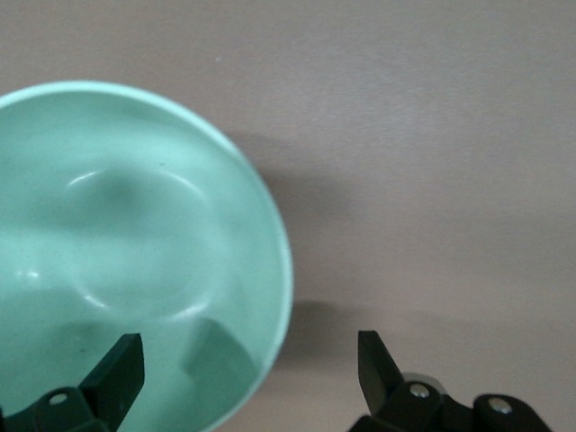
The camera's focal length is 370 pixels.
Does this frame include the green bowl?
Yep

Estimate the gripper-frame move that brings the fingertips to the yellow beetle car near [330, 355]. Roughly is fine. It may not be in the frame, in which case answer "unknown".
unknown

